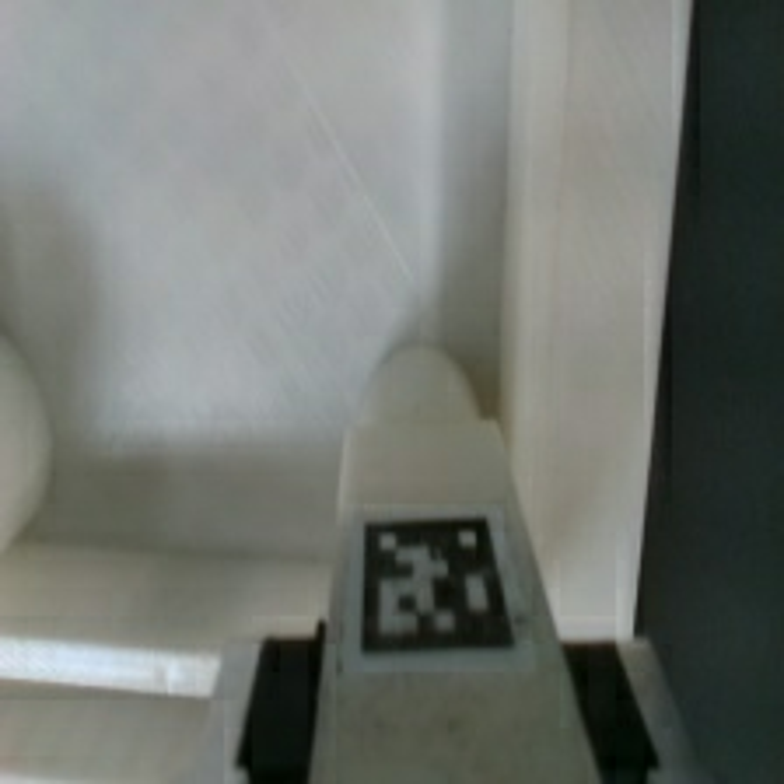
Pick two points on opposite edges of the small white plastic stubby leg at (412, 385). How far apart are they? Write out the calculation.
Real span: about 2.4 cm
Edges: (369, 385), (467, 385)
Span in pixels = 467 - 369 = 98 px
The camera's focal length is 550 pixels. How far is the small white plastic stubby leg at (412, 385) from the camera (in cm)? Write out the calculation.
Distance = focal length * real span / span in pixels = 550 * 2.4 / 98 = 13.5 cm
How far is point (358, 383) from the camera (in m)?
0.14
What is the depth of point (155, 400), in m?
0.14
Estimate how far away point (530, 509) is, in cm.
11.6
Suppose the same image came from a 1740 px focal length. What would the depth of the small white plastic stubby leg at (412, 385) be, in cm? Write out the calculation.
Distance = focal length * real span / span in pixels = 1740 * 2.4 / 98 = 42.6 cm
